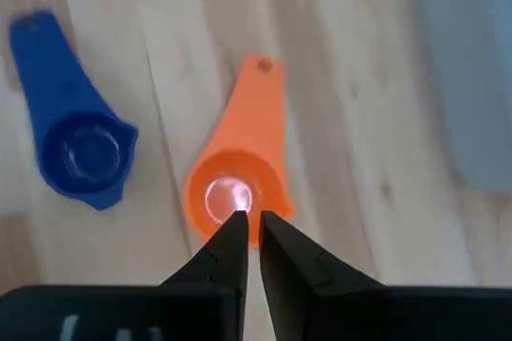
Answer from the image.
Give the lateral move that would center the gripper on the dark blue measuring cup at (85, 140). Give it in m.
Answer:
0.096 metres to the left
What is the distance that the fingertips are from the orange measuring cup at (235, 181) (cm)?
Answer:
8.3 centimetres
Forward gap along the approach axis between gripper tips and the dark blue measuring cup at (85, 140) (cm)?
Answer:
8.7 centimetres
